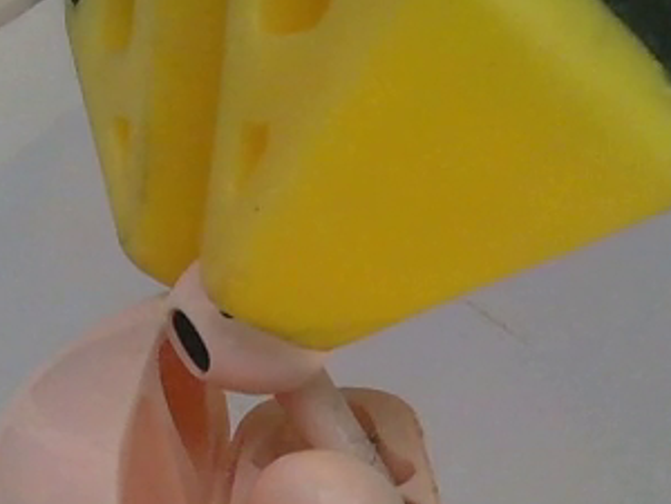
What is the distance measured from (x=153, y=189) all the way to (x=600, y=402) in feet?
0.885

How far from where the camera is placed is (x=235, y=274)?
0.068m

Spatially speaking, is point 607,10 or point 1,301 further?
point 1,301

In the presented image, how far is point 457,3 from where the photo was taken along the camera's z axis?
0.053 metres

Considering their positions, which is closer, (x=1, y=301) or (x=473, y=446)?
(x=473, y=446)

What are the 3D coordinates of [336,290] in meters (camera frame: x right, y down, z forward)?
(0.000, 0.003, 0.070)

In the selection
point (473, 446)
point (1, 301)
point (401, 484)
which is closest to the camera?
point (401, 484)

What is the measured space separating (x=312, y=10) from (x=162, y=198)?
0.026 m

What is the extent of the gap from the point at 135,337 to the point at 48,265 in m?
0.388

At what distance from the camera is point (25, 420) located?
0.067 metres

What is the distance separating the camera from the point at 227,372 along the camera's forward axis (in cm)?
7.3

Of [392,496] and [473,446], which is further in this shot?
[473,446]

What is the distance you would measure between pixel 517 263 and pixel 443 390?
273 millimetres

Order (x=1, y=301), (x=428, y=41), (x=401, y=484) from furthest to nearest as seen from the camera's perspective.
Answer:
(x=1, y=301) > (x=401, y=484) > (x=428, y=41)

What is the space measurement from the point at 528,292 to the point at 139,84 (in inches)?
12.20

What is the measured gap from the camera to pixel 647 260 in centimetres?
38.2

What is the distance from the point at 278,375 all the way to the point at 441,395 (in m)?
0.267

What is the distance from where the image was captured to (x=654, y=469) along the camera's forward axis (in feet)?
0.963

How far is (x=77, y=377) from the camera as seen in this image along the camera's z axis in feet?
0.230

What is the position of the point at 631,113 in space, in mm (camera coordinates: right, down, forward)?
(20, -9, 61)

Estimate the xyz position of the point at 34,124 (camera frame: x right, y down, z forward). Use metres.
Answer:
(-0.193, -0.081, 0.571)

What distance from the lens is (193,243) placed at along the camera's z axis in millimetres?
87

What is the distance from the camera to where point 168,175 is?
85 millimetres
